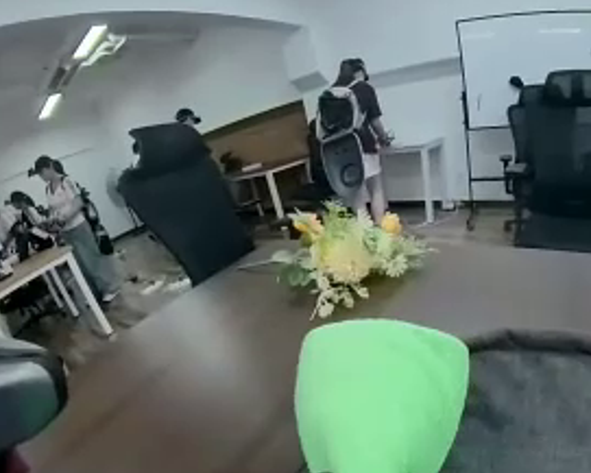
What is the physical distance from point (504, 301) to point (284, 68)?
402.1cm

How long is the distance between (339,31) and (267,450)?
3.762 metres

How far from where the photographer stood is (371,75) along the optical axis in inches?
126.09

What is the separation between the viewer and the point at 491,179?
2.596m

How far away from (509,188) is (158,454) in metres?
2.603

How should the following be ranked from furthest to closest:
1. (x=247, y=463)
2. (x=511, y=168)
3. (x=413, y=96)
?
1. (x=413, y=96)
2. (x=511, y=168)
3. (x=247, y=463)

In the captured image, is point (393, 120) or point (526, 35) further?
point (393, 120)

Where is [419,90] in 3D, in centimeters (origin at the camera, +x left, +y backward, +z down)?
(-112.3, -301.1, -144.9)

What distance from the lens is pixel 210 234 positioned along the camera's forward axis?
1.289 metres

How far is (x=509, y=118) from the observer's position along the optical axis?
219.3 centimetres

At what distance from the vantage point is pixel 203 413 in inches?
11.15

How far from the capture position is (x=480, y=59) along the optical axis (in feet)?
7.533

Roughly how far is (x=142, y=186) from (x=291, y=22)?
2805mm

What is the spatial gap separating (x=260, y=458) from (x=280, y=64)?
13.715 ft

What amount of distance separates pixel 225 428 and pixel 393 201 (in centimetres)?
354.0

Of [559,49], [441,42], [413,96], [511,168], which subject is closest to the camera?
[511,168]

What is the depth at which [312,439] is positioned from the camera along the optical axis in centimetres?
10.4

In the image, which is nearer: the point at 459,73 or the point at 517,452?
the point at 517,452

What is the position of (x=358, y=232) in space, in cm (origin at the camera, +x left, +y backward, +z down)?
(-8.2, -43.3, -0.7)

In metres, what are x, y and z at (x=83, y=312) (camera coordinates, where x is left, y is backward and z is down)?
(2.247, -3.257, 0.691)

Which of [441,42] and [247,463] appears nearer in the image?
[247,463]

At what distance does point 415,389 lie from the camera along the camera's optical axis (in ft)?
0.336

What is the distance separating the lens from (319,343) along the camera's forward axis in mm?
127
